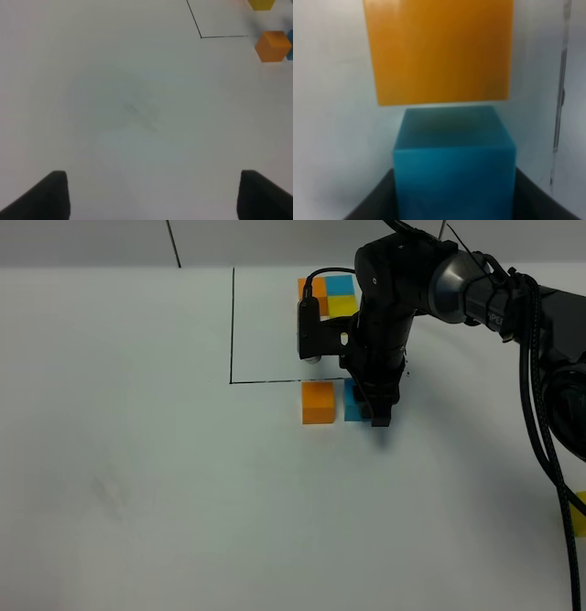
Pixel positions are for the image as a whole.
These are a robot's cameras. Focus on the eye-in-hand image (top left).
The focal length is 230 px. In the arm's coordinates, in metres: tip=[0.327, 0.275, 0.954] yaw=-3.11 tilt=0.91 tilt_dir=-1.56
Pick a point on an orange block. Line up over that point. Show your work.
Orange block: at (274, 46)
Where the gripper would land: (140, 214)
Error right in the image: about 0.248 m
Error up in the image: about 0.286 m
Image right, in the arm's axes = (cos(yaw), sin(yaw)) = (cos(-3.11), sin(-3.11)) = (-1.000, -0.032)
Image up, in the arm's axes = (-sin(yaw), cos(yaw)) = (0.032, -1.000)
Move = error right * image right + error up * image up = 0.248 * (-1.000, -0.032) + 0.286 * (0.032, -1.000) = (-0.239, -0.294) m
Target = tip + move = (0.327, 0.275) + (-0.239, -0.294) = (0.088, -0.019) m
Distance to move = sqrt((-0.239)^2 + (-0.294)^2) = 0.379 m
Lined up before the move (within 0.02 m)? 0.379 >= 0.02, so no
